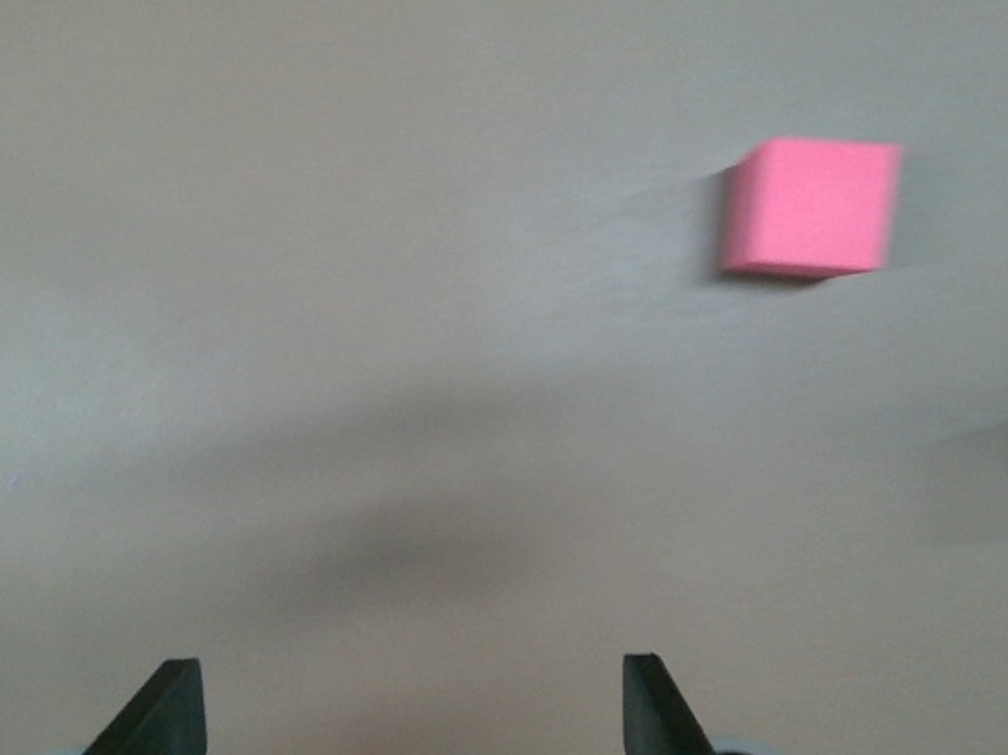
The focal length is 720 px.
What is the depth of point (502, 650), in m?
0.445
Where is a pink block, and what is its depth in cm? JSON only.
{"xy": [813, 199], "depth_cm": 34.0}
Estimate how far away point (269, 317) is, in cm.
44.3
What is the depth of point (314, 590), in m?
0.458
